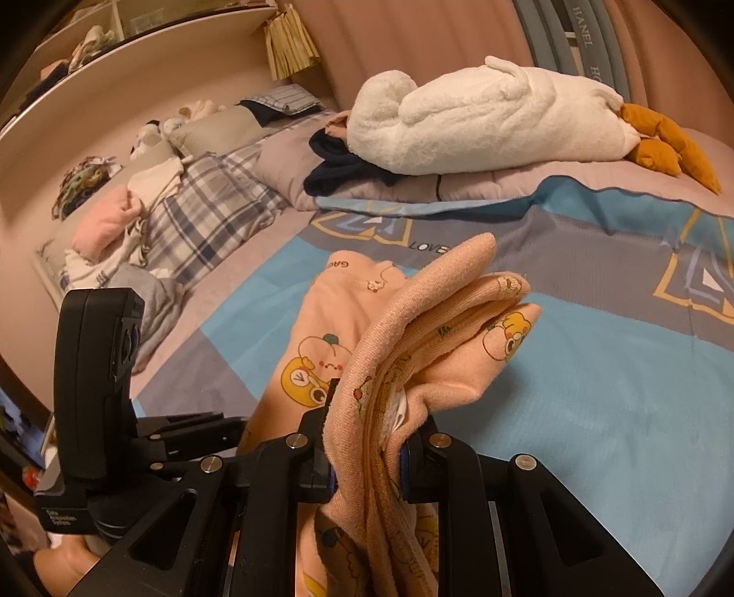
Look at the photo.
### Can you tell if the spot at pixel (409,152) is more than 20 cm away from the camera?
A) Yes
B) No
A)

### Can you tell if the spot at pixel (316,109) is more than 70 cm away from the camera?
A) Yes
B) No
A)

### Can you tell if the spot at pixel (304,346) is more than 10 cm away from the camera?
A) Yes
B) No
A)

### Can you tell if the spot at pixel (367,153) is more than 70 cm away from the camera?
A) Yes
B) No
B)

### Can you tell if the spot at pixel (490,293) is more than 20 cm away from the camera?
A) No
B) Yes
A)

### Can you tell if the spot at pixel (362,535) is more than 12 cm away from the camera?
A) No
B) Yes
A)

